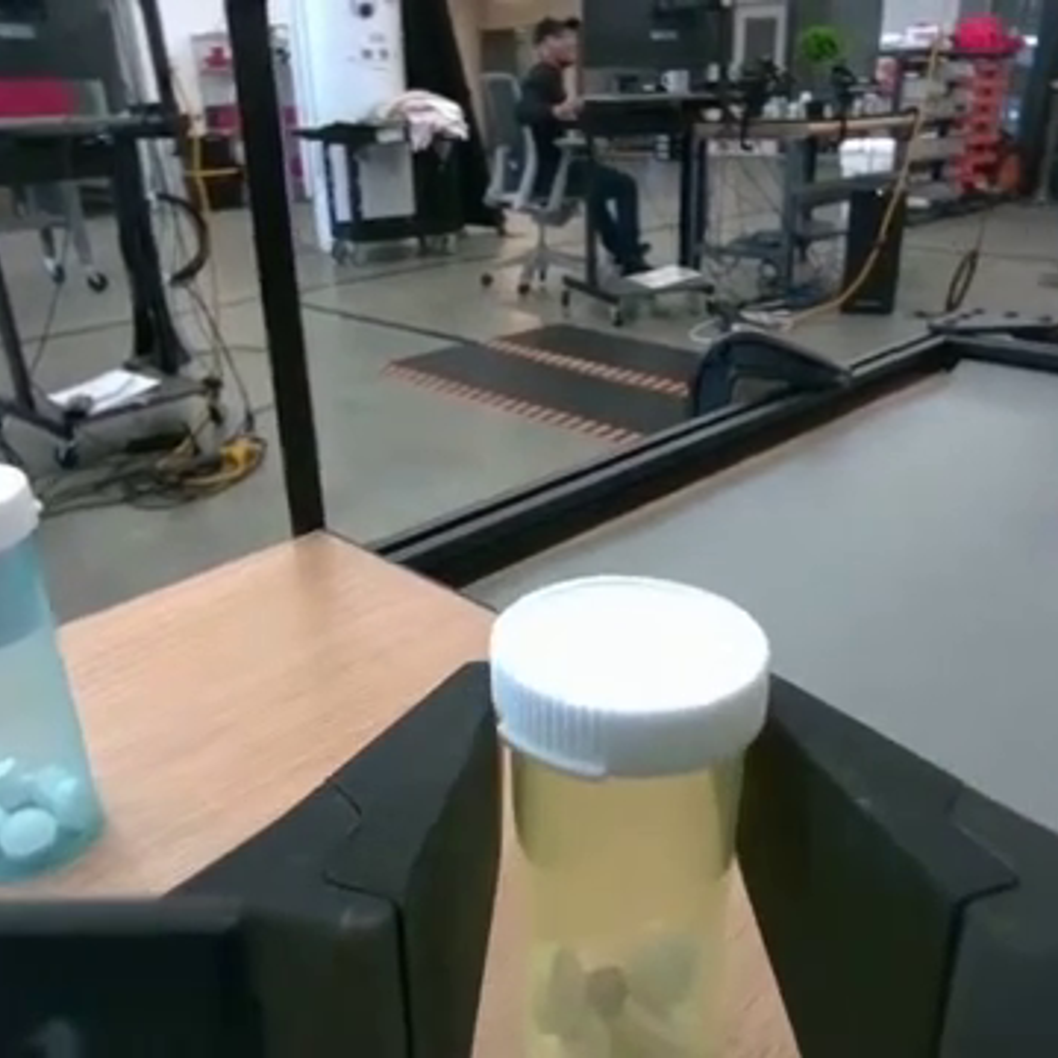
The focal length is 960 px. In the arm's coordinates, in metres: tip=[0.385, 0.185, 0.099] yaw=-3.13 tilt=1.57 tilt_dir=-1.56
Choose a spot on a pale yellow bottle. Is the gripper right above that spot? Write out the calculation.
Pale yellow bottle: at (627, 656)
Going straight down, the gripper lands at: (616, 704)
Error right in the image ~ -0.001 m
Error up in the image ~ -0.015 m, after correcting for the viewing angle (in raw pixels, the point is above the landing spot)
Image right, in the arm's axes = (cos(yaw), sin(yaw)) = (cos(-3.13), sin(-3.13)) = (-1.000, -0.012)
Image up, in the arm's axes = (-sin(yaw), cos(yaw)) = (0.012, -1.000)
Move = error right * image right + error up * image up = -0.001 * (-1.000, -0.012) + (-0.015) * (0.012, -1.000) = (0.001, 0.015) m
Goal = tip + move = (0.385, 0.185) + (0.001, 0.015) = (0.386, 0.200) m
Length of the move = sqrt(0.001**2 + 0.015**2) = 0.015 m
Lined up (within 0.02 m)? 0.015 < 0.02, so yes
